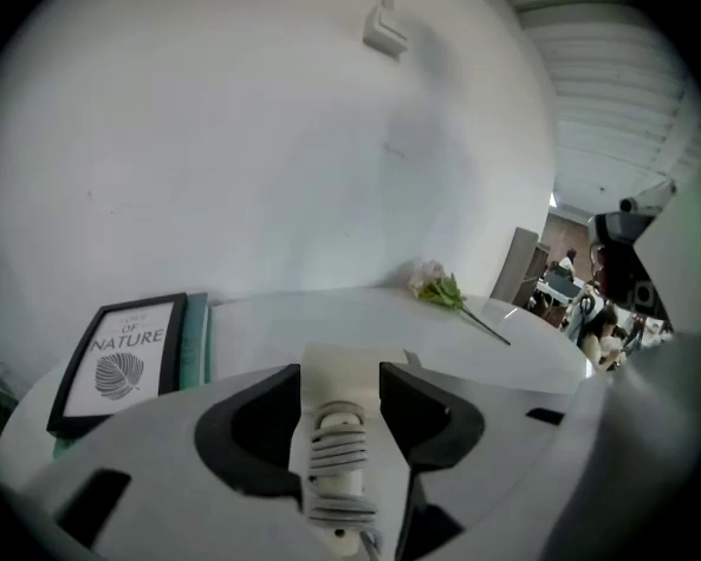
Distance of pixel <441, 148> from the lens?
The camera is 36.9 centimeters from pixel <441, 148>.
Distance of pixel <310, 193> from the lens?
The camera is 29.8 centimeters from pixel <310, 193>.
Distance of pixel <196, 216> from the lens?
The camera is 22.9 centimeters from pixel <196, 216>.
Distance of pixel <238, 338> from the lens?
The camera is 23.4 centimeters from pixel <238, 338>.
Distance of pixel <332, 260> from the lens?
The camera is 37.9 centimeters from pixel <332, 260>.
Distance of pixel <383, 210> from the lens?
The camera is 38.0 centimeters from pixel <383, 210>.
